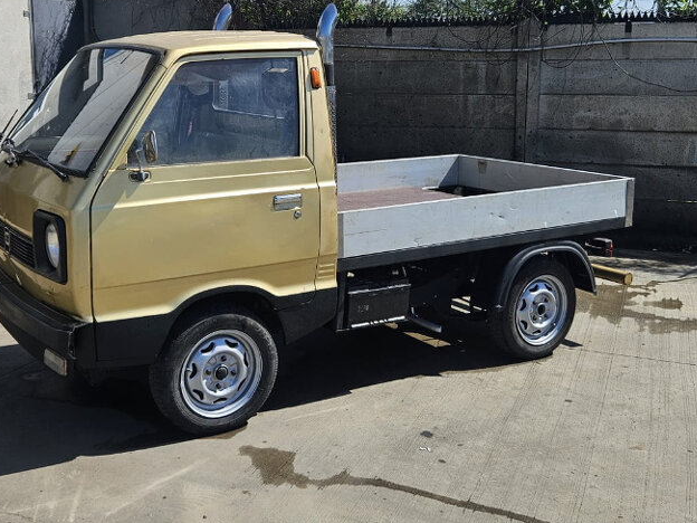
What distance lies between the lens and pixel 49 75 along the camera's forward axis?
1104 cm

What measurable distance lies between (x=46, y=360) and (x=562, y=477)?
263 centimetres

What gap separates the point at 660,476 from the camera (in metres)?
4.62

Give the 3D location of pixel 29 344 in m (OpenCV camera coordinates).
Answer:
(-1.69, 0.44, 4.77)

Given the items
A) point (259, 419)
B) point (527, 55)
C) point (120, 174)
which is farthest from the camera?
point (527, 55)

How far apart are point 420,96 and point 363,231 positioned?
533 cm

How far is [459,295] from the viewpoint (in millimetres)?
6031

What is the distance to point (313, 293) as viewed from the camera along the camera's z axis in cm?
504

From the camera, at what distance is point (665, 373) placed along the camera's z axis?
604 cm

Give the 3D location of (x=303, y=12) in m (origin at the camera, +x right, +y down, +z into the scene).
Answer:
(-0.55, -3.01, 10.86)

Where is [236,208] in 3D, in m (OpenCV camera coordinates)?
(-0.58, -0.28, 4.66)

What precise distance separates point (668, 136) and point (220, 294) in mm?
6237

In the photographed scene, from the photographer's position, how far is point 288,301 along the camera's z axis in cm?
495

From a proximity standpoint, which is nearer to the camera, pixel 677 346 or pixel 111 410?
pixel 111 410

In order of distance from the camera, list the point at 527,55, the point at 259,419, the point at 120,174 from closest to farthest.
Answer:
the point at 120,174, the point at 259,419, the point at 527,55

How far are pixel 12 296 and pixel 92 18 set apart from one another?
8.29 metres

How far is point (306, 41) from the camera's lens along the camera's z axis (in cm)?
500

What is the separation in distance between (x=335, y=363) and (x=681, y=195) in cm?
504

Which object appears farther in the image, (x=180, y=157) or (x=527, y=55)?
(x=527, y=55)

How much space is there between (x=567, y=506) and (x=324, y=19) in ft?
9.38

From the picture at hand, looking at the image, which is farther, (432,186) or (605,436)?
(432,186)

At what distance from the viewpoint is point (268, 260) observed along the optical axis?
4818 mm

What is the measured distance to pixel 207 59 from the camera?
468 cm
